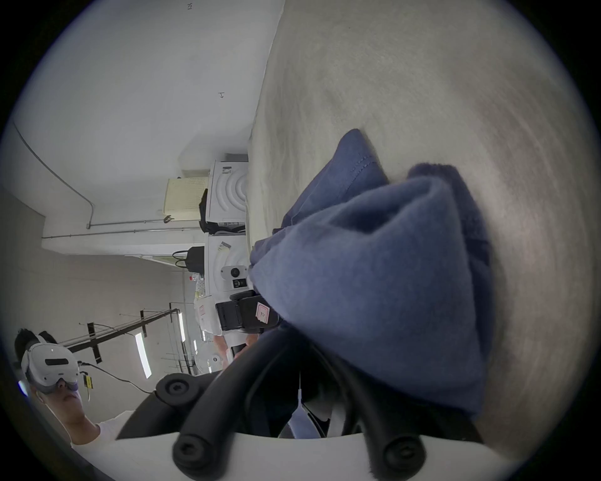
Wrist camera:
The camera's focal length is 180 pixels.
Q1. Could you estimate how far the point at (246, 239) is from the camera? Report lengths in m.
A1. Approx. 1.168 m

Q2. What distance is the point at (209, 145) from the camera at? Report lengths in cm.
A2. Approx. 127.2 cm

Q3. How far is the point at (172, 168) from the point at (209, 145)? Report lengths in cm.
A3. Approx. 53.3 cm

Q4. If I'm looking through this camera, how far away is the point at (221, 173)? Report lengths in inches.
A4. Approx. 52.1 in

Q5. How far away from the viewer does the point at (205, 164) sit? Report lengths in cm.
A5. Approx. 150.0 cm

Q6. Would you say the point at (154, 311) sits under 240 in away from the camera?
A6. Yes

